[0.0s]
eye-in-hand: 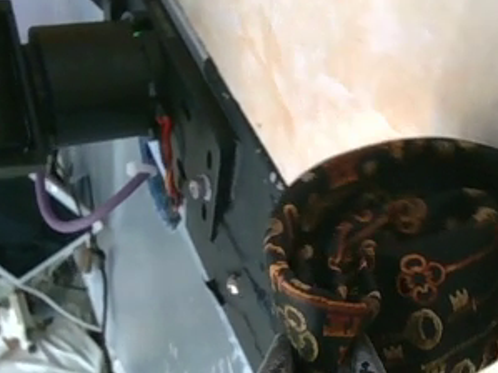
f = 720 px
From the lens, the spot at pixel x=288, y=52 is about 0.267m away.
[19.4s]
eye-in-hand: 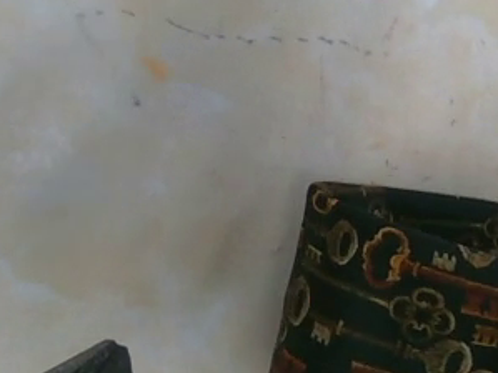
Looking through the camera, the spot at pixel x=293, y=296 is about 0.160m away.
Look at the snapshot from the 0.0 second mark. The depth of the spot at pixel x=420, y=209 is 0.156m.
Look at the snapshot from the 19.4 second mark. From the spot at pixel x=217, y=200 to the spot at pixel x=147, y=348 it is 0.040m.
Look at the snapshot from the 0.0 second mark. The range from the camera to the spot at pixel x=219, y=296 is 0.382m.
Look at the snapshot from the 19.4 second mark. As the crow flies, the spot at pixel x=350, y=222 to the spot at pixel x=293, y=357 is 0.032m.
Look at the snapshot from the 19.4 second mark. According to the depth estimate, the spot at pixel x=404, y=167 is 0.183m from the camera.
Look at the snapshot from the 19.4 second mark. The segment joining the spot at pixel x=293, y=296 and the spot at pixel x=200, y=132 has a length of 0.045m.
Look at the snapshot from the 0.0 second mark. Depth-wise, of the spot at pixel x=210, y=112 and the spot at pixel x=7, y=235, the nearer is the spot at pixel x=210, y=112.
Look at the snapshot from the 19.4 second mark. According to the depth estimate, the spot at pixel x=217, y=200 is 0.176m from the camera.
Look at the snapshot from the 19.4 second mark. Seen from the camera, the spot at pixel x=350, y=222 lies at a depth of 0.151m.
